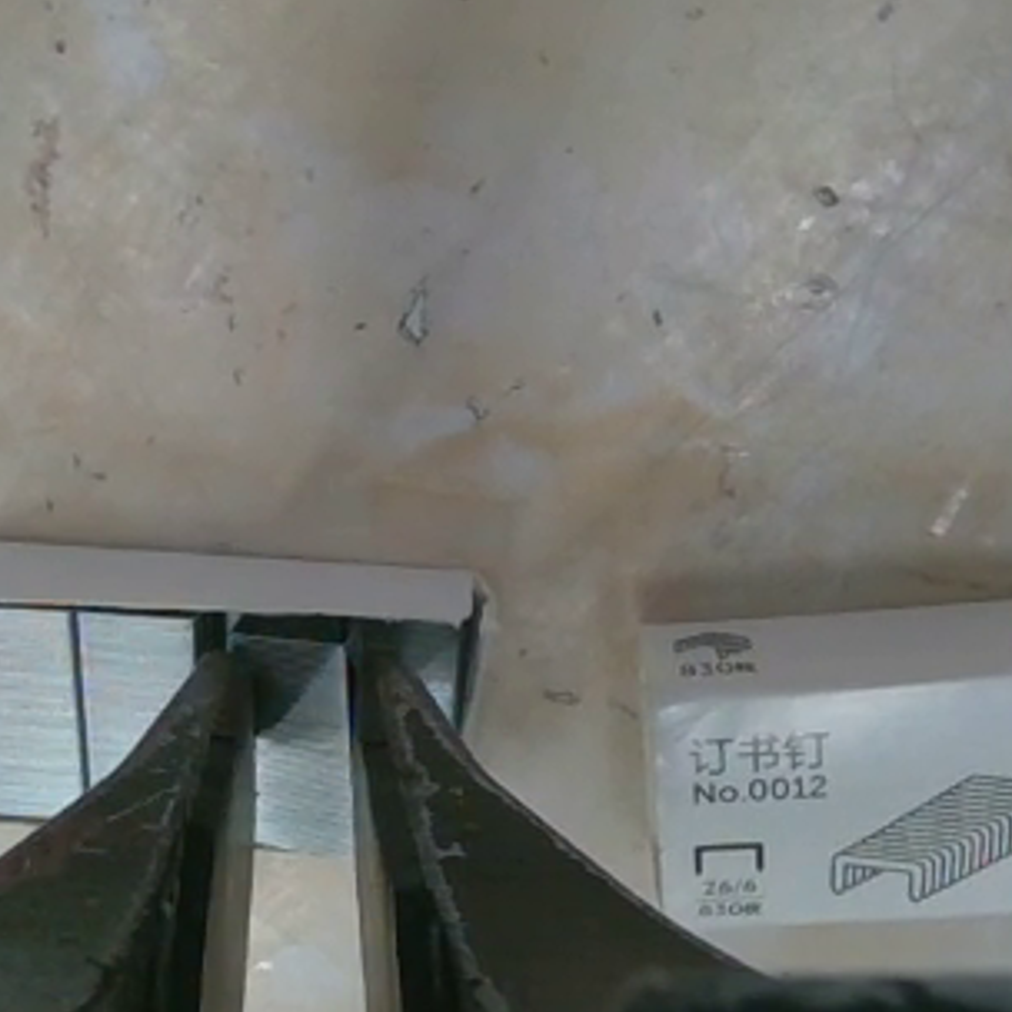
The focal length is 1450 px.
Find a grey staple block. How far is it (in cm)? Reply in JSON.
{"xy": [21, 714], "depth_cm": 15.3}
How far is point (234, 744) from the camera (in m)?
0.114
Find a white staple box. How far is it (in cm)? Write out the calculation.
Position in the image: (930, 754)
Edge pixels: (931, 606), (948, 916)
Size in the image = √((948 − 931)² + (916 − 606)²) = 310 px
True size ≈ 3.2 cm
Depth = focal length × true size ÷ size in the image = 1450 × 3.2 ÷ 310 = 15.0 cm
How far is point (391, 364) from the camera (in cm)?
14.6
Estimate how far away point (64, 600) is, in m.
0.149
